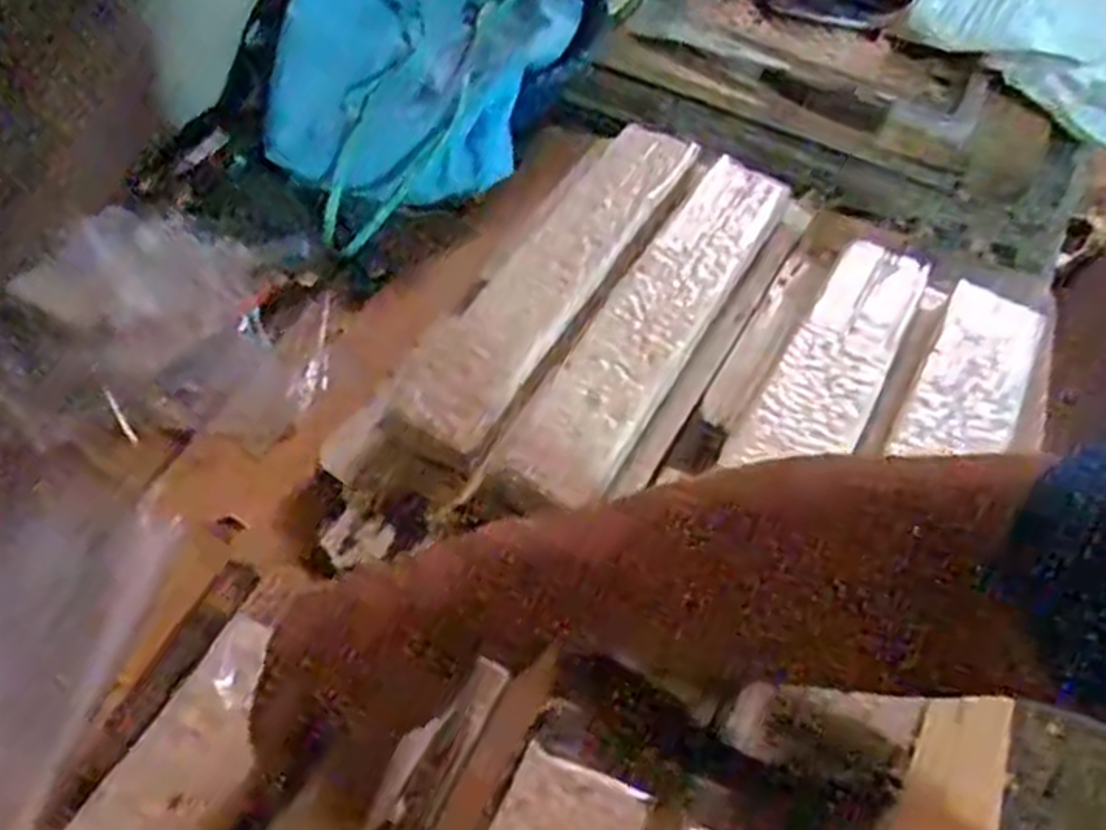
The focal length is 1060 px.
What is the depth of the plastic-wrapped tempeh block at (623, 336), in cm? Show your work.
Endpoints: (768, 177), (519, 509)
Actual span: about 29.3 cm
Span in pixels = sqrt((768 - 519)^2 + (509 - 177)^2) = 415 px
Distance from the camera = focal length * actual span / span in pixels = 1060 * 29.3 / 415 = 74.8 cm
